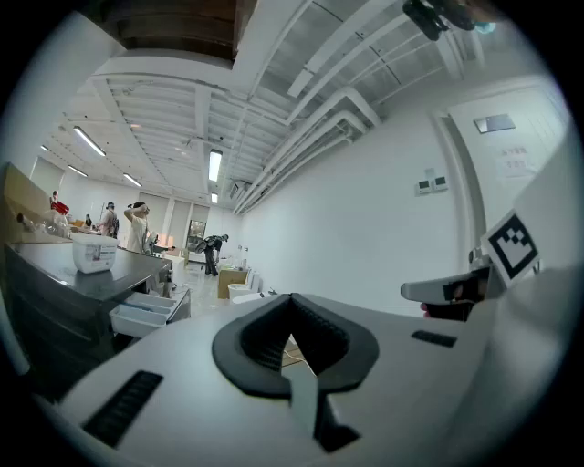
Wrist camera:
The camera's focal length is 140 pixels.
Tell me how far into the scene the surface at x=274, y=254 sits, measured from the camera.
Estimated at 94.0 in.
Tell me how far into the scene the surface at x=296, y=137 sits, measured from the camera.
Estimated at 54.7 in.
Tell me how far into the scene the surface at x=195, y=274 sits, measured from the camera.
Estimated at 137.8 in.
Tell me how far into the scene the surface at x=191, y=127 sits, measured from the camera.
Estimated at 61.9 in.
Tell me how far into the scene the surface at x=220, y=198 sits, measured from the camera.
Estimated at 163.6 in.
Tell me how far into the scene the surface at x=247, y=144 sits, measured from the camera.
Estimated at 79.7 in.
